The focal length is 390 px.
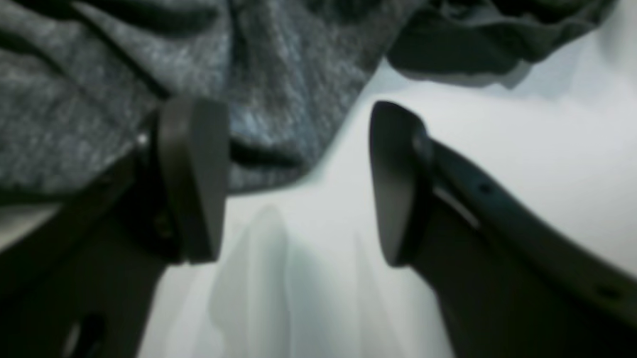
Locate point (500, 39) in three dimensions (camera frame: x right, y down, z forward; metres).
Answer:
(0.083, -0.064, 0.179)

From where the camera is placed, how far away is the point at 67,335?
6.0 centimetres

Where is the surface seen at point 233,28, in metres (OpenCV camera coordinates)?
(-0.037, -0.065, 0.164)

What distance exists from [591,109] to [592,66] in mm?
22

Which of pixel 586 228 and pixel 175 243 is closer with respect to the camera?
pixel 175 243

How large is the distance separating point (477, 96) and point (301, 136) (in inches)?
3.24

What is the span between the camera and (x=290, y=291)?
0.506 ft

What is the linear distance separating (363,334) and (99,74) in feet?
0.489

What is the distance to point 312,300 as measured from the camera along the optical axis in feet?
0.508

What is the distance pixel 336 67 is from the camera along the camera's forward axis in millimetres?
173

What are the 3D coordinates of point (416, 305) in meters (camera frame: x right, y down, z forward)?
(0.039, 0.050, 0.160)

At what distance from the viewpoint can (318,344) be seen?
0.153 metres

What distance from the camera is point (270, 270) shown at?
154 millimetres

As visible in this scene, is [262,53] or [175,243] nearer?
[175,243]

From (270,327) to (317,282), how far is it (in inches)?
0.96

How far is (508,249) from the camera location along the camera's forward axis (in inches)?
2.52

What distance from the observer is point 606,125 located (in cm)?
18.5

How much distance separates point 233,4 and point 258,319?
0.426 feet

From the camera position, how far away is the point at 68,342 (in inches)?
2.38

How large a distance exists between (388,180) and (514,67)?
120mm

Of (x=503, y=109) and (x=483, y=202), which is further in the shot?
(x=503, y=109)
